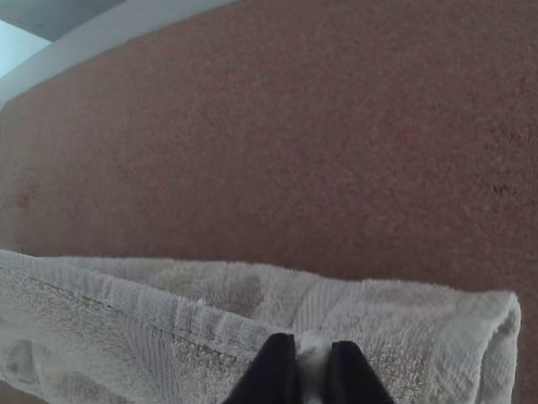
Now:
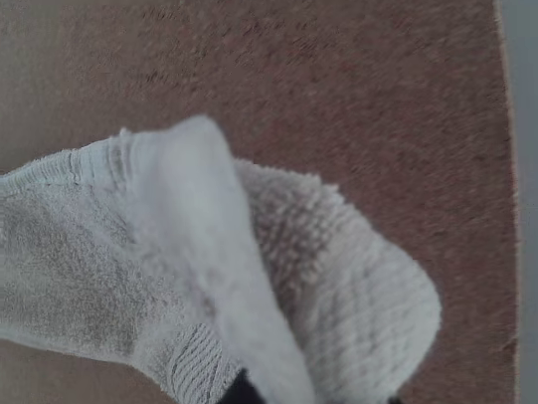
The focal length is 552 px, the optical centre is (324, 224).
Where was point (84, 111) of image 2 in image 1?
[393, 204]
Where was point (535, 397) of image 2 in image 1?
out of view
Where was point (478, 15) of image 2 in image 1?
out of view
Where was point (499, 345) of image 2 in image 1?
out of view
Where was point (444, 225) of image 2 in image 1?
out of view
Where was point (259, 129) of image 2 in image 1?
out of view
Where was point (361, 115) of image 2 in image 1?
out of view
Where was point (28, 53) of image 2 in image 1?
[293, 120]
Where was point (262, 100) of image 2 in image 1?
out of view
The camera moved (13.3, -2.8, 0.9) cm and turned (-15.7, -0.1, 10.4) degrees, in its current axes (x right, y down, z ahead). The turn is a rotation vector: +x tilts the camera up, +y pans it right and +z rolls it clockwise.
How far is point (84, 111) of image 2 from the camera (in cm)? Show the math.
In image 1: (393, 204)
Lens distortion: too large to triangulate
Depth ≈ 22.3 cm
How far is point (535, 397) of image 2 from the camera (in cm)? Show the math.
In image 1: out of view, so can't triangulate
Depth ≈ 15.0 cm
